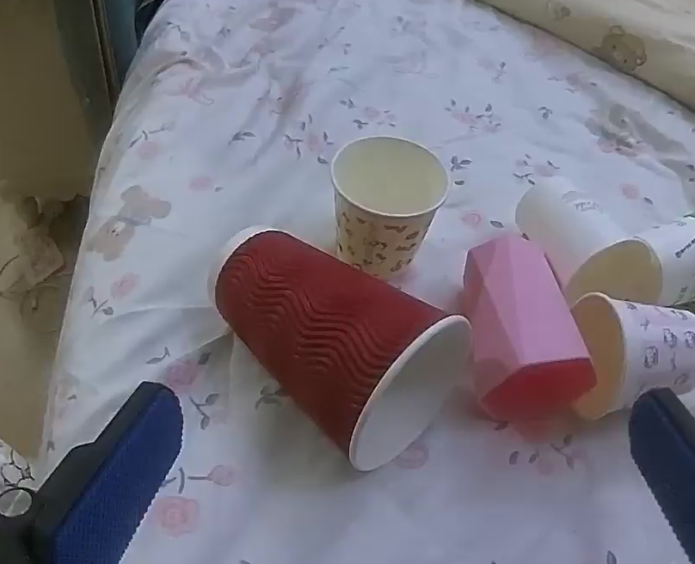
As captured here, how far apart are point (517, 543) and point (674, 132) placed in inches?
17.03

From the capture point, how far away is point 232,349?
0.30 m

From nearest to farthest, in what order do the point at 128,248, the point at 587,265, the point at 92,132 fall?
the point at 587,265 → the point at 128,248 → the point at 92,132

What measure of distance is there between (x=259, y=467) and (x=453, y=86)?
0.40 m

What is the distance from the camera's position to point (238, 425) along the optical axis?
271mm

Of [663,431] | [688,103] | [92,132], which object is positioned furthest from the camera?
[92,132]

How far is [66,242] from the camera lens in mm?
979

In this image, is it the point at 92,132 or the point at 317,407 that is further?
the point at 92,132

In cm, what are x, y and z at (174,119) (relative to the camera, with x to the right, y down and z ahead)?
(-14.8, -13.3, 41.5)

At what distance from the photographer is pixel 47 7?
1.920 feet

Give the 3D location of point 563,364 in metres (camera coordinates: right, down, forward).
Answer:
(0.105, 0.042, 0.244)

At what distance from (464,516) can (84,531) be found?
0.708 feet

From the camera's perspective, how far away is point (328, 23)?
0.55 meters

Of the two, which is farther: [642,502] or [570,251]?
[570,251]

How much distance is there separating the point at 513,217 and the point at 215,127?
25.2 cm

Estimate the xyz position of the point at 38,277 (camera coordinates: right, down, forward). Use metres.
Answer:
(-0.618, 0.003, 0.927)

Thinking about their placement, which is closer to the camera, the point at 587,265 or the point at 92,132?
the point at 587,265

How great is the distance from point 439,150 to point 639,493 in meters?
0.31

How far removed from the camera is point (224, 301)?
279mm

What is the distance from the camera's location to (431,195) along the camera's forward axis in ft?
0.99

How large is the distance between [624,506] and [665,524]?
0.03 metres

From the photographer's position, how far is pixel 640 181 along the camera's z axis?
423mm

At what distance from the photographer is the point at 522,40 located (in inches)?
22.26
